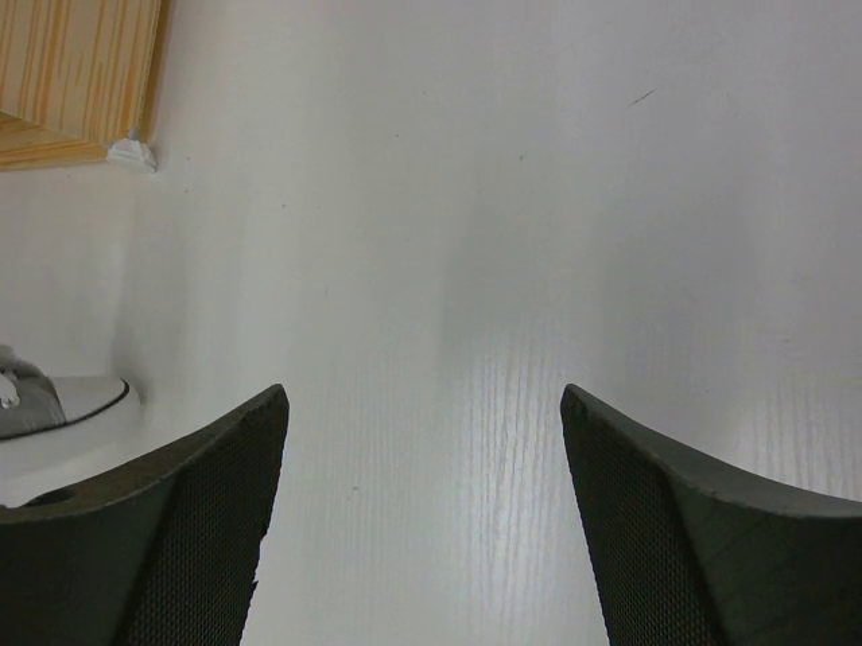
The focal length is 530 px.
Is the gripper going to be short of the grey shoe even after moving 20cm in the direction it points?
1. Yes
2. No
=> 2.
Check: the grey shoe lies to the left of the end effector?
1. No
2. Yes
=> 2.
